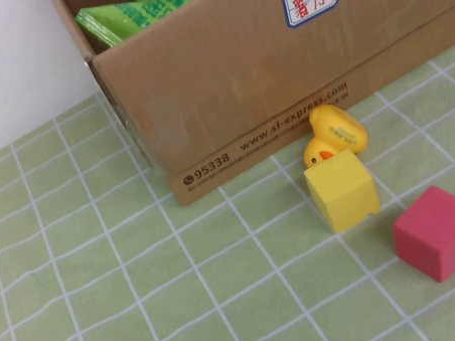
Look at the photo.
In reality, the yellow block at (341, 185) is 0.043 meters wide.
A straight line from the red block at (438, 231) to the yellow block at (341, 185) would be 0.074 meters long.
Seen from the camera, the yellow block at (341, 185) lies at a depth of 0.416 meters.
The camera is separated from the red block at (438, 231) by 0.373 meters.
